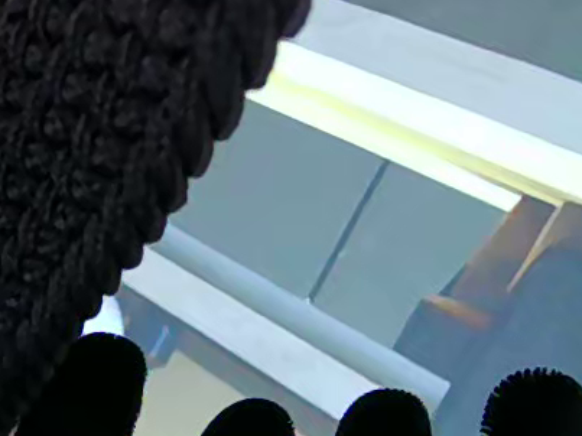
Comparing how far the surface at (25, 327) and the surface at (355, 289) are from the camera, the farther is the surface at (355, 289).
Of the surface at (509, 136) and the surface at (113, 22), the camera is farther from the surface at (509, 136).
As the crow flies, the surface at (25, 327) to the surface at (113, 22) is 3.8 centimetres.
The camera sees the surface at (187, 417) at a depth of 44.2 centimetres.
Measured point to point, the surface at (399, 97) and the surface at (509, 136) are 5.8 centimetres apart.
